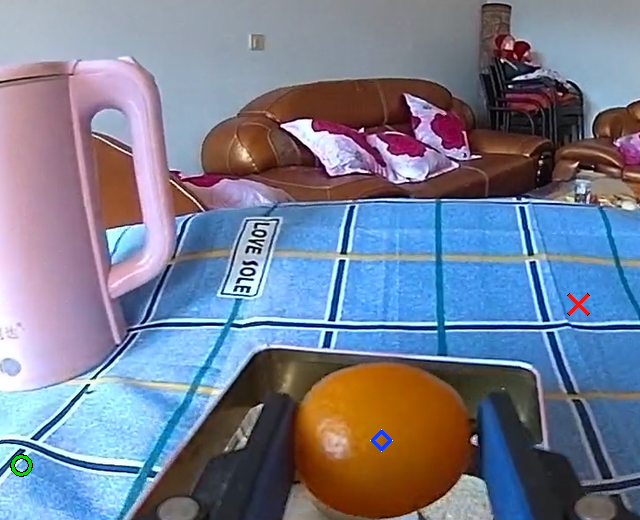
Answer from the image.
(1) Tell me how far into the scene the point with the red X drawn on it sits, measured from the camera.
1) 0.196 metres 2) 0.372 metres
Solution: 2) 0.372 metres
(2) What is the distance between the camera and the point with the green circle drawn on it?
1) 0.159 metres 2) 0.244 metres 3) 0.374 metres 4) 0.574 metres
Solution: 2) 0.244 metres
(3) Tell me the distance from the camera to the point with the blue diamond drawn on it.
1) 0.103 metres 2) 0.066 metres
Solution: 1) 0.103 metres
